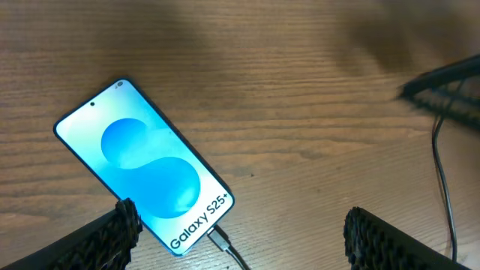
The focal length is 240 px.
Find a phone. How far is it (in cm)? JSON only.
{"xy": [117, 132], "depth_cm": 21.3}
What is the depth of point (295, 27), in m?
0.288
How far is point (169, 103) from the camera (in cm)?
23.6
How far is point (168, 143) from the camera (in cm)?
22.4
